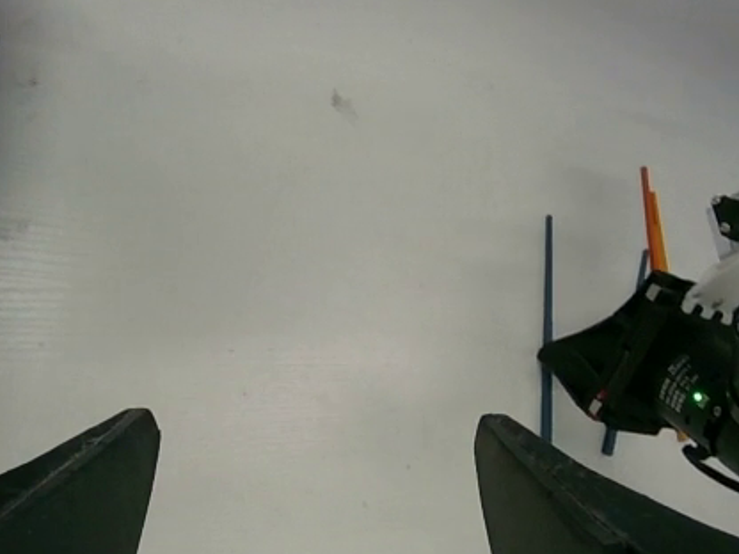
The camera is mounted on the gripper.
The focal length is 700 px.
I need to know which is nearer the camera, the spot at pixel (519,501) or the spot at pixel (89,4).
spot at pixel (519,501)
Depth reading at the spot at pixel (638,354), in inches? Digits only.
16.2
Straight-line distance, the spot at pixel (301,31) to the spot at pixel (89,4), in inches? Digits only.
5.3
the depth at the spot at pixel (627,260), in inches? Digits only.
23.2
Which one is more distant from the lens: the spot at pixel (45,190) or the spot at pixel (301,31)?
spot at pixel (301,31)
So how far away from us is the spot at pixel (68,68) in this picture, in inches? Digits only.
15.3
